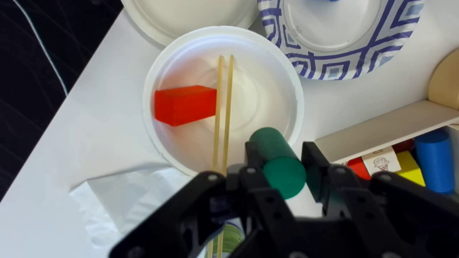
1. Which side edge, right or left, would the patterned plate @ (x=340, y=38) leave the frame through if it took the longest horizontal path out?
left
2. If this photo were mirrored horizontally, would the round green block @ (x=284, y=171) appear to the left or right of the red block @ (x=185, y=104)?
left
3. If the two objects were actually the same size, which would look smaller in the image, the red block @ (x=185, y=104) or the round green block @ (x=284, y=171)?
the red block
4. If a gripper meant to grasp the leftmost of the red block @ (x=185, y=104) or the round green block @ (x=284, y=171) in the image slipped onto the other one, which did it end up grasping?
the round green block
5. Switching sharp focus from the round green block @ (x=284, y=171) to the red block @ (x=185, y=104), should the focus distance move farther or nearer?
farther
